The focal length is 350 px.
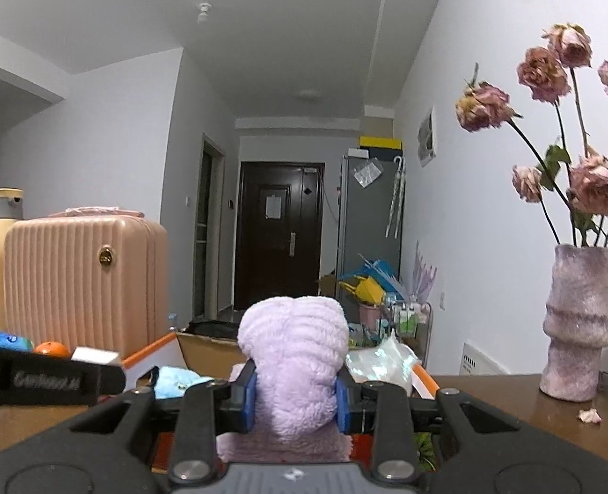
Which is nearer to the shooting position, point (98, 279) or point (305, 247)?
point (98, 279)

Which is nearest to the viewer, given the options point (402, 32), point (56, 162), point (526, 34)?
point (526, 34)

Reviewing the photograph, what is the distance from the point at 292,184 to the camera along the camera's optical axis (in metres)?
4.87

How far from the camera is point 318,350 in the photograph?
0.12 metres

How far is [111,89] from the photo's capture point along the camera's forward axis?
8.839 feet

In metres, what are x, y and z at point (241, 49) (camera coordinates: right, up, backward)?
(-0.550, 1.821, -2.781)

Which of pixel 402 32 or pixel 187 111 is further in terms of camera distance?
pixel 187 111

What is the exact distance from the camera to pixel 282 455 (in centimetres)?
10.2

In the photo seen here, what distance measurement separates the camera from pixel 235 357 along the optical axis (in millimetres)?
466

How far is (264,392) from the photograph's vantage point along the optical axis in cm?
11.1

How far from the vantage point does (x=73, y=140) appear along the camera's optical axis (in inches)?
106.44

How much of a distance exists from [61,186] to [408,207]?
315.8 cm

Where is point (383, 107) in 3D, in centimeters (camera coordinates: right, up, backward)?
(88.9, 158.3, -363.3)

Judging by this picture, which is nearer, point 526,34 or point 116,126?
point 526,34

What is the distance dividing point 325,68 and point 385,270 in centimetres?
204.8

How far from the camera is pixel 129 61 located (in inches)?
105.93

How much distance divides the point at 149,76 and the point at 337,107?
2.33 m

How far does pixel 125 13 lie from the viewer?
200.2 cm

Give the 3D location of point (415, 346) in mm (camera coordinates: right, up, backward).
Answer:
(676, -589, -1965)

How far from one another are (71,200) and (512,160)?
10.851 ft

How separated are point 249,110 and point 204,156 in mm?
1026

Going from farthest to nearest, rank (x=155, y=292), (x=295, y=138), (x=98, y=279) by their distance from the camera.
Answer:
1. (x=295, y=138)
2. (x=155, y=292)
3. (x=98, y=279)

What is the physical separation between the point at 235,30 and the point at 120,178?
158.0 cm
